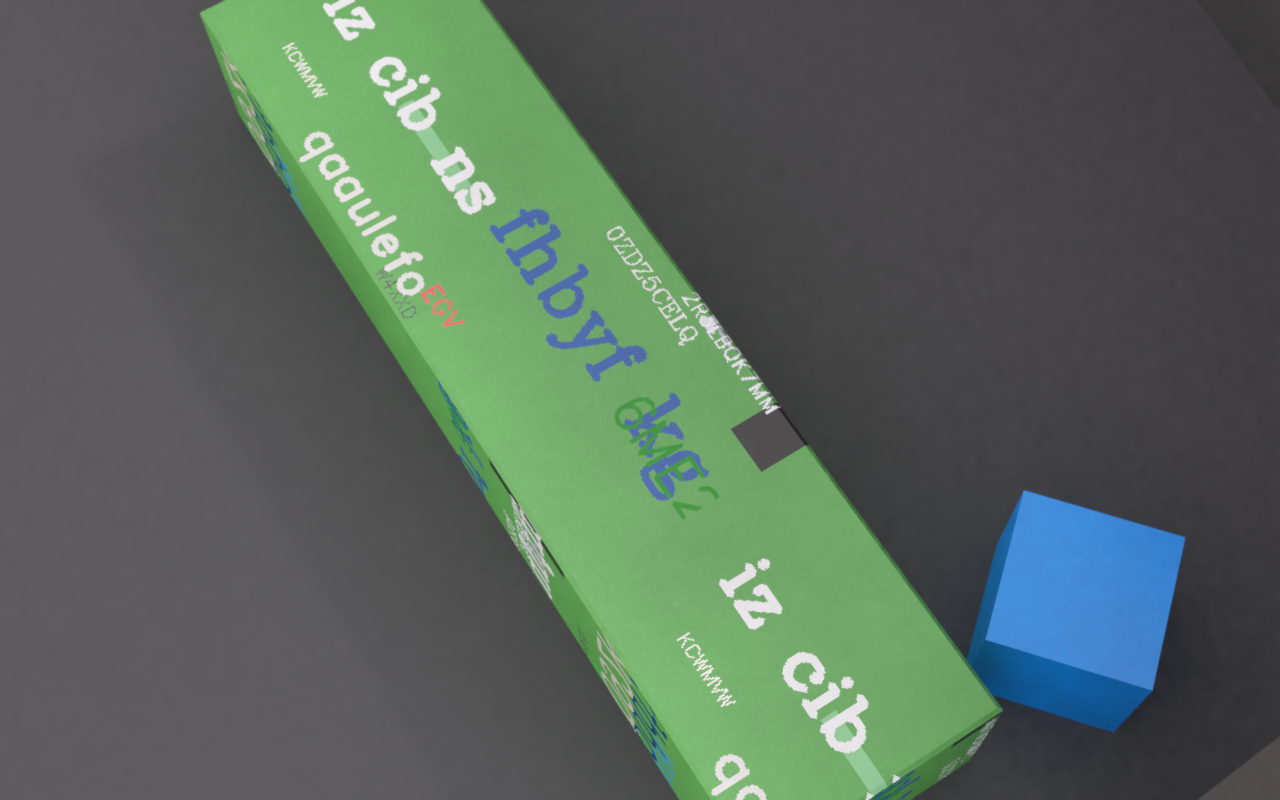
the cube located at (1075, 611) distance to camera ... 31 cm.
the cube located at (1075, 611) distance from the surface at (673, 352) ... 8 cm.
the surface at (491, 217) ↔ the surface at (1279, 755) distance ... 18 cm.
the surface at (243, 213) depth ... 38 cm.
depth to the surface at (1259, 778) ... 21 cm.
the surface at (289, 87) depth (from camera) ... 35 cm.
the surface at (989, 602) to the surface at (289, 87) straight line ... 16 cm.
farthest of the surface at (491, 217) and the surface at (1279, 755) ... The surface at (491, 217).
